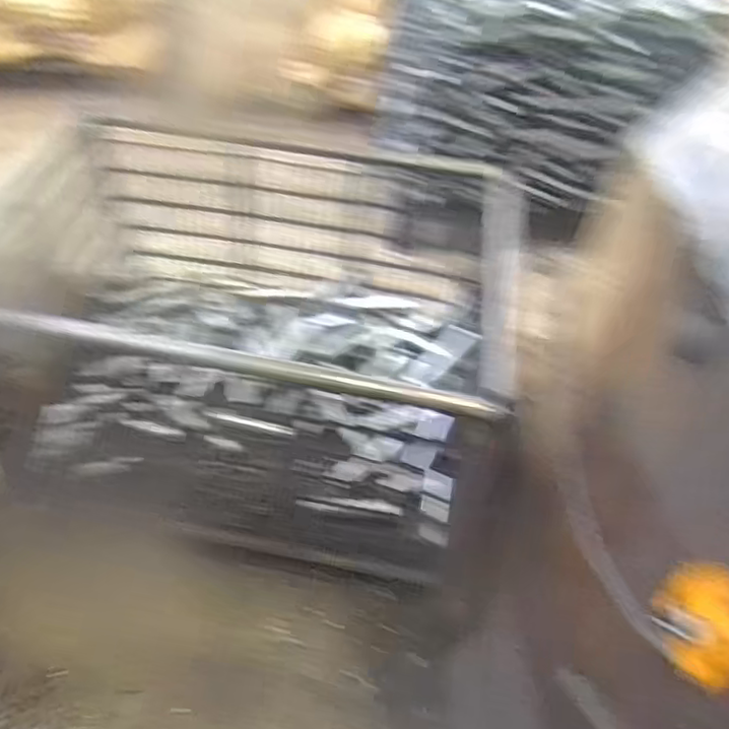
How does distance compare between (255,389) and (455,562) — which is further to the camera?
(255,389)

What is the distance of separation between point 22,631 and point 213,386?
26.41 inches

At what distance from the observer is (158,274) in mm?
1760

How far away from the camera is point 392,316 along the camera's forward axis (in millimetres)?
1703

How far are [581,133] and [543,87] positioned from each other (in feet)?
0.616

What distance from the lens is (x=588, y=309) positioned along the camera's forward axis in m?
1.004

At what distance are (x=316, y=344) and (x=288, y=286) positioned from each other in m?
0.206

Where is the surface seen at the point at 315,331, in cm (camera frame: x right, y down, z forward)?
(-13.1, -8.5, 173.7)

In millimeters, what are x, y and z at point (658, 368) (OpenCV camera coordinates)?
(347, 6, 801)

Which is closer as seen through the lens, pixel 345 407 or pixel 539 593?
pixel 539 593

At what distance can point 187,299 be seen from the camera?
5.889 feet

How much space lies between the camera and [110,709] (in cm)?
125.1

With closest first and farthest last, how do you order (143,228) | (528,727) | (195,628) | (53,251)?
1. (528,727)
2. (195,628)
3. (53,251)
4. (143,228)

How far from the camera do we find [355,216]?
173.3 cm

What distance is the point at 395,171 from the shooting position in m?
1.655

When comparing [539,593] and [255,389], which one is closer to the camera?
[539,593]

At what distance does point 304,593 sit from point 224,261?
0.899 metres

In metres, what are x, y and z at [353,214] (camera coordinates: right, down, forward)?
(-0.030, -0.386, 1.733)

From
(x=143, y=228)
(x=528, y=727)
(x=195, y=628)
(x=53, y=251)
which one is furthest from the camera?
(x=143, y=228)

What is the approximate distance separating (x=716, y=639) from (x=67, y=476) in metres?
1.228

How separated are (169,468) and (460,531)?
2.167ft

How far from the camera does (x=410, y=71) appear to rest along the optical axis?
2.251 metres

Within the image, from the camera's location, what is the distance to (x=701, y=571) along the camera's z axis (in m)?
0.563
